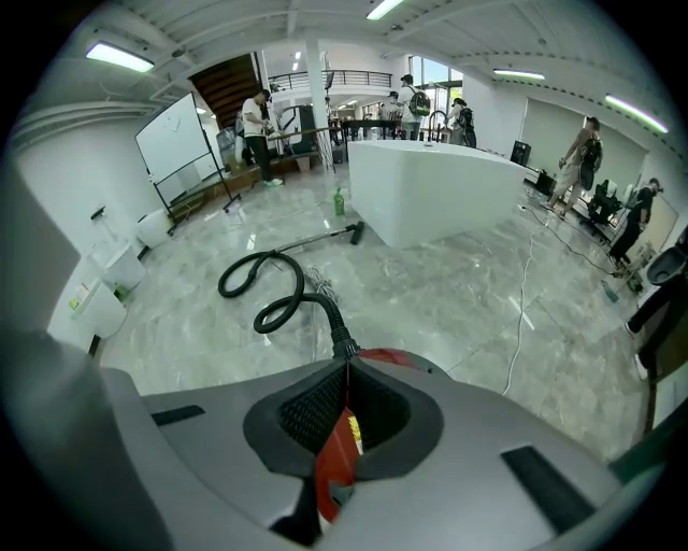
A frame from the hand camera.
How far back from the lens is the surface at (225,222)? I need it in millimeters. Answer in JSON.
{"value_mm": 1615}
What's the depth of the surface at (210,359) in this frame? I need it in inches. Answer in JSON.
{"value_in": 24.0}
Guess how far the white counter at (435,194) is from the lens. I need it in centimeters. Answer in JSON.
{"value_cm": 77.7}
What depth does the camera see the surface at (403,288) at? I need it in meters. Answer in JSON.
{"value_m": 0.810}
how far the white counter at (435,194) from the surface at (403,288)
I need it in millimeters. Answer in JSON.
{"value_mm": 558}
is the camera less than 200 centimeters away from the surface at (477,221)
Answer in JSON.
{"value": true}
